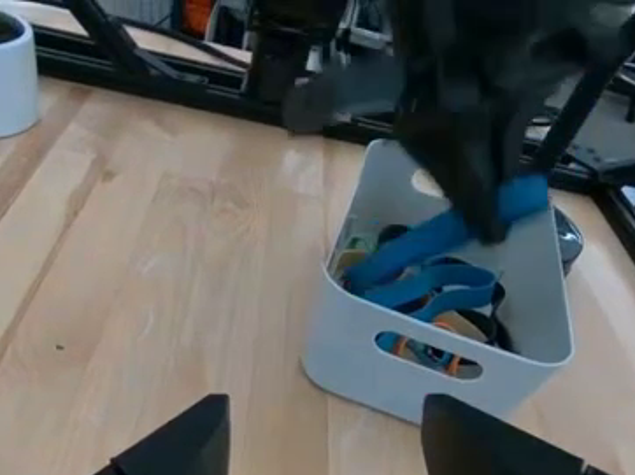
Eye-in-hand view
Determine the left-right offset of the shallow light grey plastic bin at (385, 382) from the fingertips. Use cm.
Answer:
right by 5.4 cm
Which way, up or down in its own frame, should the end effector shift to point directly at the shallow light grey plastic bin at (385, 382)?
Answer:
down
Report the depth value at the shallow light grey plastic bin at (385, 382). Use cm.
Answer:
~31.9 cm
